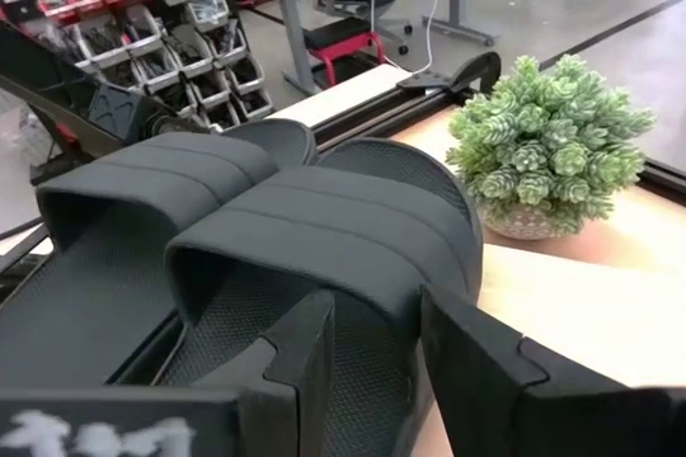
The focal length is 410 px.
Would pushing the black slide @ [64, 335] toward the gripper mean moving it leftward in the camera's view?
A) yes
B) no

B

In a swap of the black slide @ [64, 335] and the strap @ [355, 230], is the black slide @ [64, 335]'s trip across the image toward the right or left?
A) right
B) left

A

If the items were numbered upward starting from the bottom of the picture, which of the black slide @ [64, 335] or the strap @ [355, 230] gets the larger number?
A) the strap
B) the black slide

A

